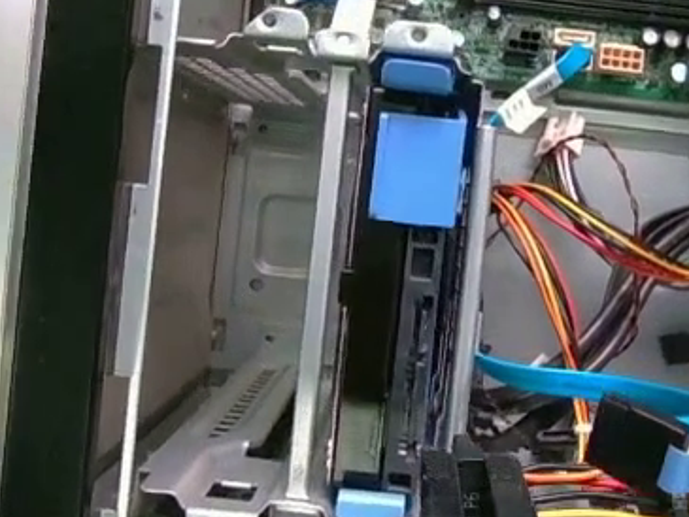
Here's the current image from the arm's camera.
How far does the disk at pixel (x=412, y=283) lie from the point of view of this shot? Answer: 7.4 inches
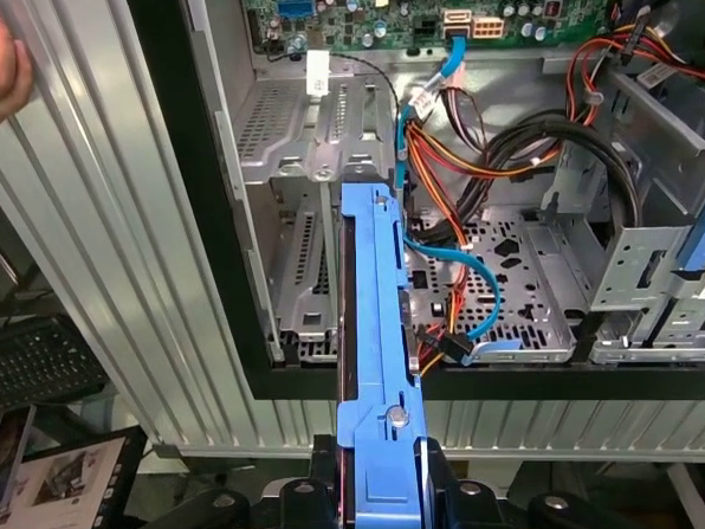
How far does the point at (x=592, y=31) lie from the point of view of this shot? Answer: 12.4 inches
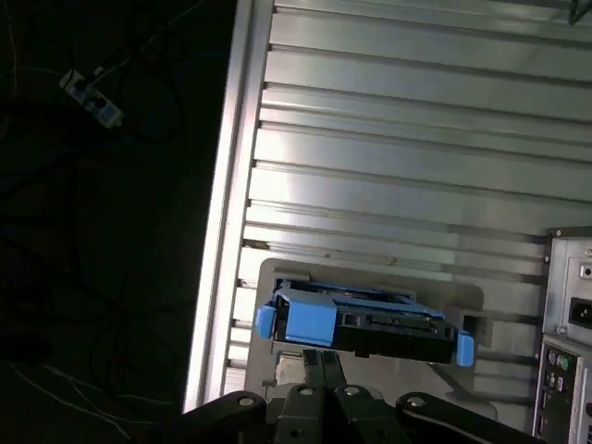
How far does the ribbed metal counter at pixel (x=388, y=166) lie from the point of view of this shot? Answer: 14.3 inches
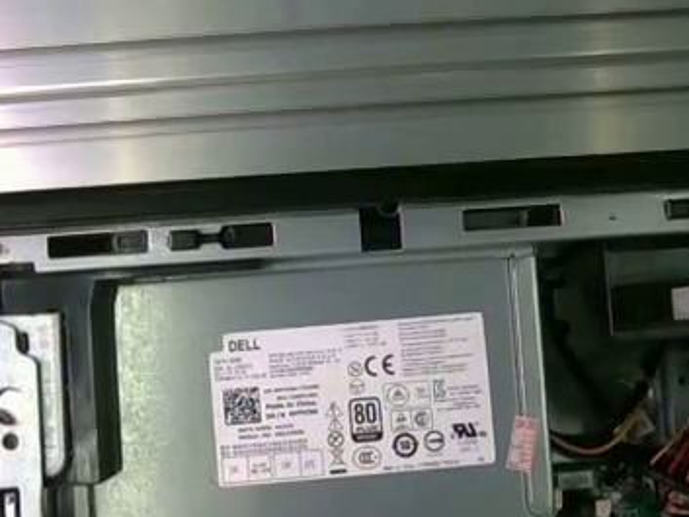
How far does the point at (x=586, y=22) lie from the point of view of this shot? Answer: 15.6 inches
